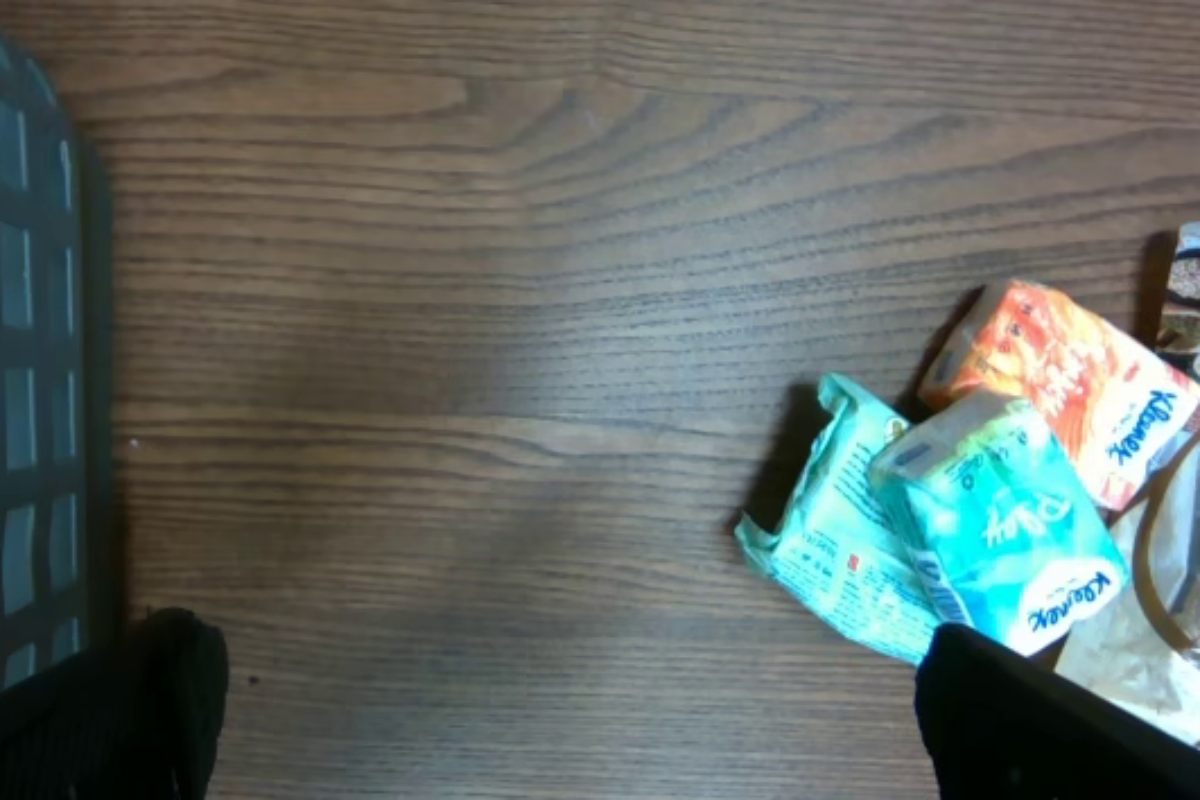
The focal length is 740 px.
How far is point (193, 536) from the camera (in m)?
0.263
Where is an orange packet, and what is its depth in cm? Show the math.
Location: (1031, 349)
Opposite edges: (959, 325), (1155, 451)
Size in pixels = √((1155 - 959)² + (451 - 325)²) = 233 px
Physical size ≈ 7.8 cm
Depth = focal length · physical size / size in pixels = 740 · 7.8 / 233 = 24.8 cm
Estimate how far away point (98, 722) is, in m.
0.074
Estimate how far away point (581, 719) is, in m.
0.269
